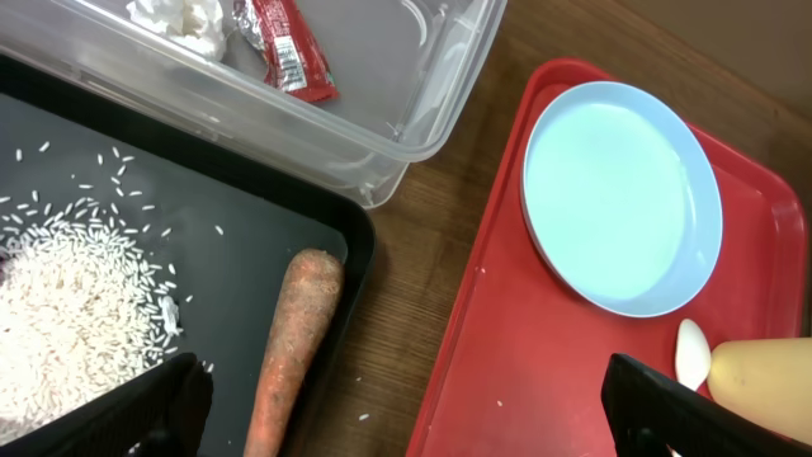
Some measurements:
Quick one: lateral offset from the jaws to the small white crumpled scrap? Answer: 0.136 m to the left
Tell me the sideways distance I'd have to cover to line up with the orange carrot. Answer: 0.060 m to the left
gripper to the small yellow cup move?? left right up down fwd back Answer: 0.251 m to the right, 0.151 m down and 0.140 m forward
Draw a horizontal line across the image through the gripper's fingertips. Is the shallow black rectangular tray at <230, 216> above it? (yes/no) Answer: Yes
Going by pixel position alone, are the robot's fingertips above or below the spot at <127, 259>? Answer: Below
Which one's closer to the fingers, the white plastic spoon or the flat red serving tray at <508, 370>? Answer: The flat red serving tray
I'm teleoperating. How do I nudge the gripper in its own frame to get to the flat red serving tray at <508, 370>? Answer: 0.071 m to the right, 0.141 m down and 0.142 m forward
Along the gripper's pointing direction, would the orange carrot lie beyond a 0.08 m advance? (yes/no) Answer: Yes
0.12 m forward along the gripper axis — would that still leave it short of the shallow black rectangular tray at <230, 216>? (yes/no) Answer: Yes
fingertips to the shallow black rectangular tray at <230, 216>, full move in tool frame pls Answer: 0.109 m to the left, 0.034 m down and 0.163 m forward
